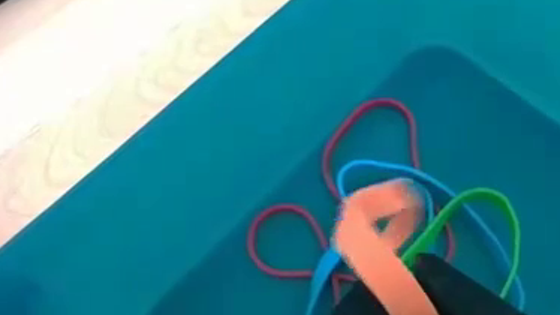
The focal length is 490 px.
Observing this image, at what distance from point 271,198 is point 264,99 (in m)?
0.04

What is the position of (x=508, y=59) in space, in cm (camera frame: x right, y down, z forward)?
(8.7, -3.8, 17.7)

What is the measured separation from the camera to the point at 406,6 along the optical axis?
17.3 centimetres

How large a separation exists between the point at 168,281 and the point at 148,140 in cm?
6.5

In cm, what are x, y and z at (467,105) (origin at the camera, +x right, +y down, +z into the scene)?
(7.3, -2.0, 18.2)

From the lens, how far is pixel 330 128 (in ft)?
0.61

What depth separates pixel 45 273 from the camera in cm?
13.1

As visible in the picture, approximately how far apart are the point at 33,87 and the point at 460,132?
0.565 feet

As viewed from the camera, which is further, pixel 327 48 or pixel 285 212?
pixel 285 212

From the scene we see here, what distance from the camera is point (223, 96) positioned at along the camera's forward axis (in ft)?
0.44

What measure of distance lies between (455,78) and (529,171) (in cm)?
4.7

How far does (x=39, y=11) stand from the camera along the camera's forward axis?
0.758 ft

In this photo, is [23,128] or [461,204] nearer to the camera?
[461,204]

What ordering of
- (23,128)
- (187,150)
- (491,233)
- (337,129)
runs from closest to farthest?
1. (187,150)
2. (491,233)
3. (337,129)
4. (23,128)

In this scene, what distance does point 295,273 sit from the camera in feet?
0.55

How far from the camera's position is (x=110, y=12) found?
22.6 centimetres

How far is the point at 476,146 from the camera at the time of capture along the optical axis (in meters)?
0.17

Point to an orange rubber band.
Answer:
[384,254]
